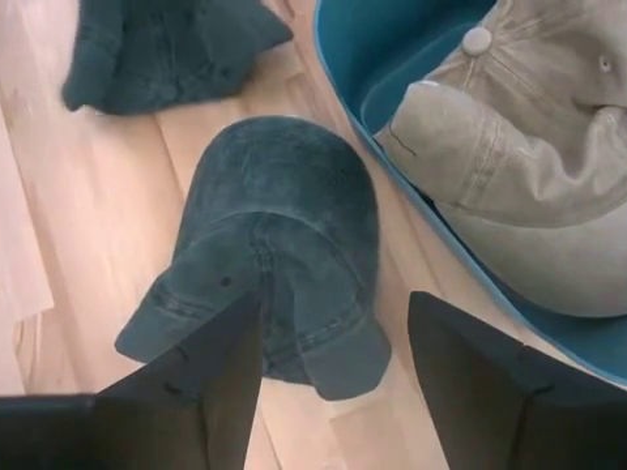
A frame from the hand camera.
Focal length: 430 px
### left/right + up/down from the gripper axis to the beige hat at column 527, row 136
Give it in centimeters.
right: 10.6; up: 2.8

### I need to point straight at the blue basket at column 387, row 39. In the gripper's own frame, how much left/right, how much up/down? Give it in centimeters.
right: 5.4; up: 8.4

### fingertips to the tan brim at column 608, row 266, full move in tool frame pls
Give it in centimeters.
right: 16.8; down: 4.7; forward: 12.9

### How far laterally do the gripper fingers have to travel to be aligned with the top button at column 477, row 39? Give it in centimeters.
right: 9.2

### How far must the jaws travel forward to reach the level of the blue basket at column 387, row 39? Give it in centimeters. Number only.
25.9

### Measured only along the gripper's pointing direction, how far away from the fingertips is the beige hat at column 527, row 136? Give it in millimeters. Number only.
128

